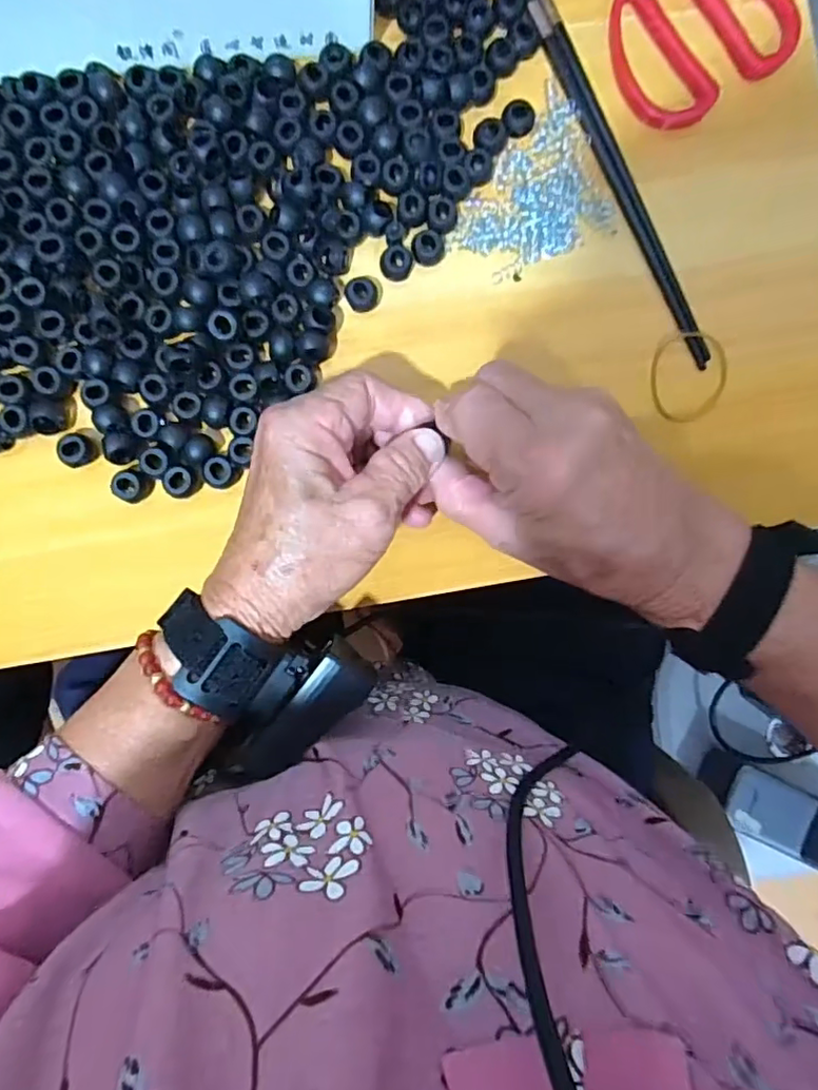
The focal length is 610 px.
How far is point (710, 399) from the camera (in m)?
0.342
